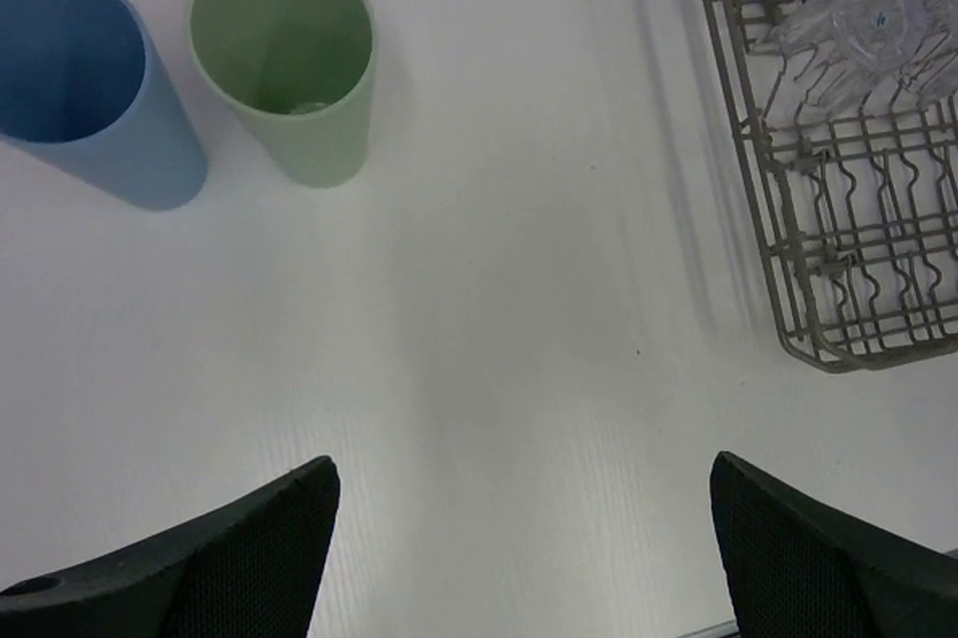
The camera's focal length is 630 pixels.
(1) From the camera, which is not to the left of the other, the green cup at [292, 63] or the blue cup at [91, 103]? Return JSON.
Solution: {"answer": "the green cup"}
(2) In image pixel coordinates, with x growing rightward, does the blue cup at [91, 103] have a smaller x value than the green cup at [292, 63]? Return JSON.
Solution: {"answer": "yes"}
